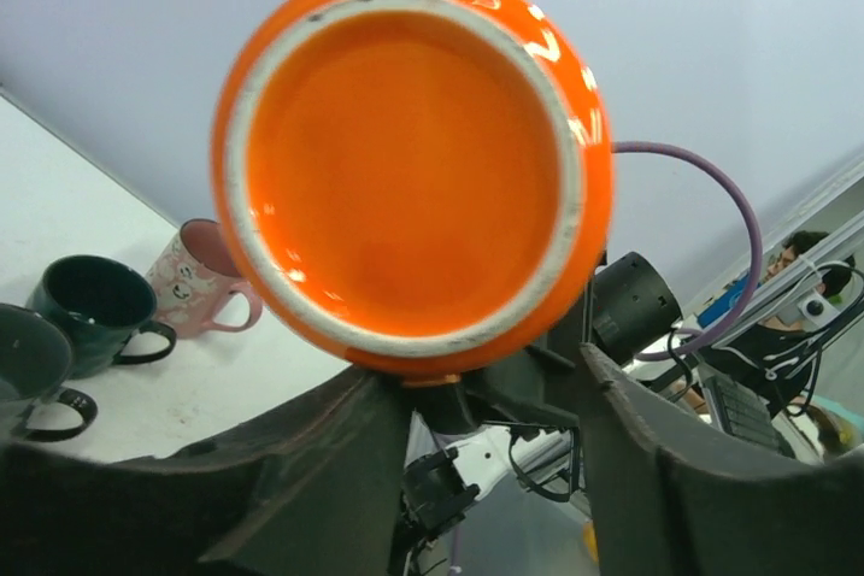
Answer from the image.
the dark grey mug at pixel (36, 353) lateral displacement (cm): left by 36.5
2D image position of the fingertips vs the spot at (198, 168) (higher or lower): lower
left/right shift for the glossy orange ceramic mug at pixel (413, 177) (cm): left by 1.4
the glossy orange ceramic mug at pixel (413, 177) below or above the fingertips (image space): above
